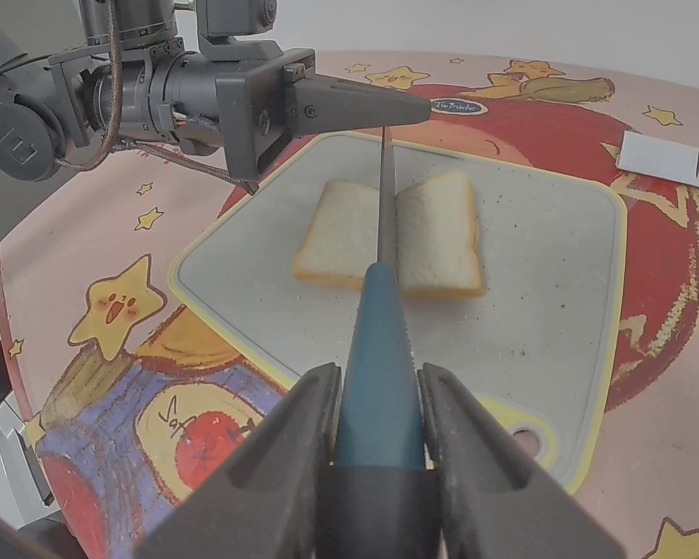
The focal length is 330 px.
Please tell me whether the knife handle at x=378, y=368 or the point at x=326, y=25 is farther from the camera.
The point at x=326, y=25 is more distant.
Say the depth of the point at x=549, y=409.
Its depth is about 12.2 cm.
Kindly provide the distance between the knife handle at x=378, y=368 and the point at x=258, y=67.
About 13.2 cm apart.
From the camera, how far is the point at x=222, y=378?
About 17.0 cm from the camera.
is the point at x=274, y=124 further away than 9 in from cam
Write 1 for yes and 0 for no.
0
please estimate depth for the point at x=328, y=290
Approximately 18.6 cm.
